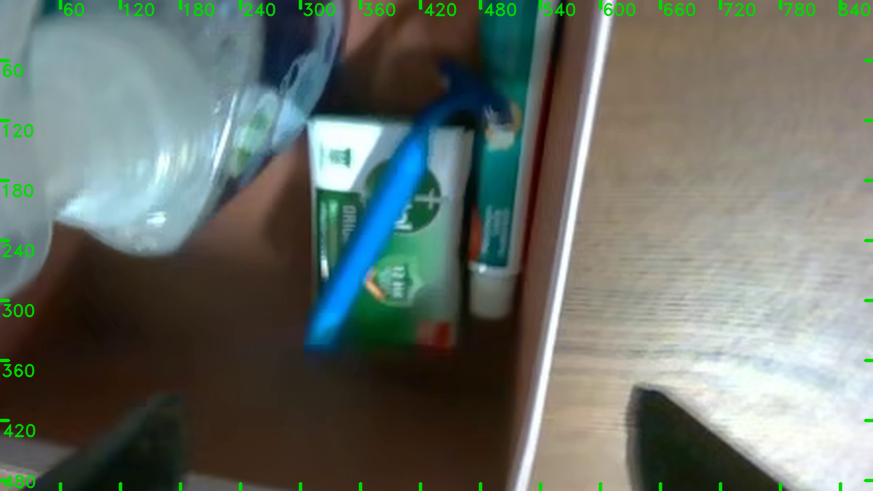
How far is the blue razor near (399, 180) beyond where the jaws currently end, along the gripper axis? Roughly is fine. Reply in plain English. Still 12 cm.
